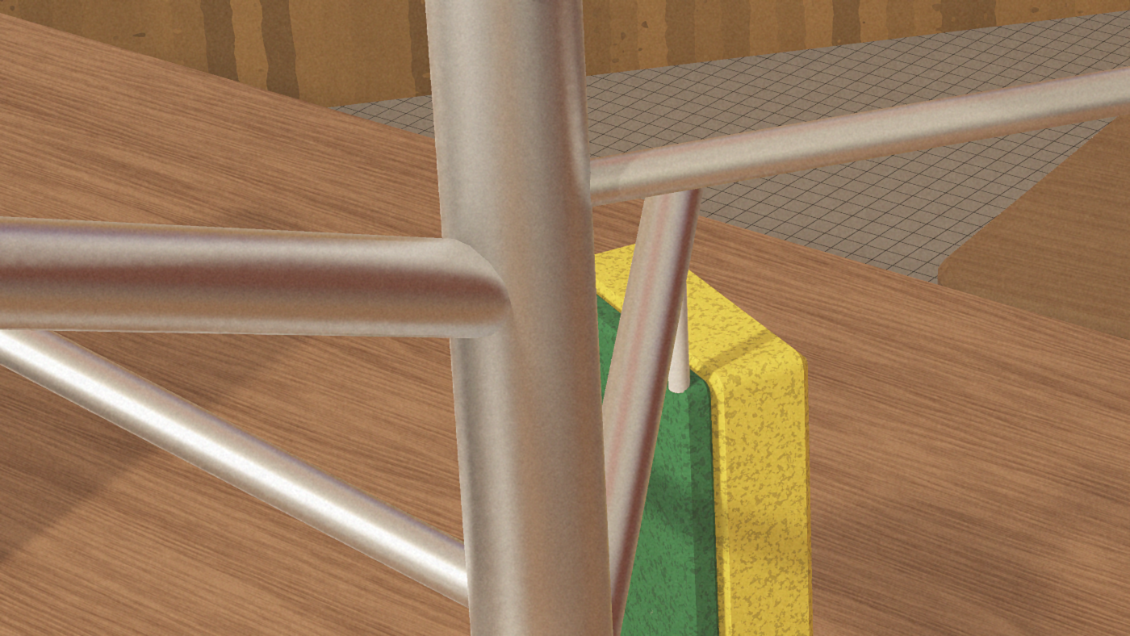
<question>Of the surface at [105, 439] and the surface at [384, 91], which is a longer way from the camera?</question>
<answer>The surface at [384, 91]</answer>
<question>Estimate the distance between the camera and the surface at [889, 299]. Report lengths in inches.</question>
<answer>39.6 inches</answer>
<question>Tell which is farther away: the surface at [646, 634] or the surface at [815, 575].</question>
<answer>The surface at [815, 575]</answer>
